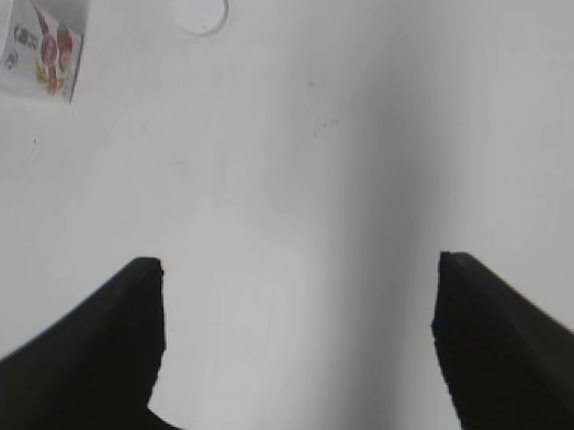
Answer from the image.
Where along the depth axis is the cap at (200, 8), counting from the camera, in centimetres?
39.5 cm

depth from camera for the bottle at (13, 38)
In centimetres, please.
31.6 cm

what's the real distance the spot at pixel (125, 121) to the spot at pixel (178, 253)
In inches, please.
4.1 in

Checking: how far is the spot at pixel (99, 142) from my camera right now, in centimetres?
40.0 cm

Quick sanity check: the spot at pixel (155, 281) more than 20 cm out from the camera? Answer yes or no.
No

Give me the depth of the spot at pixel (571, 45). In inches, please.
15.0 in

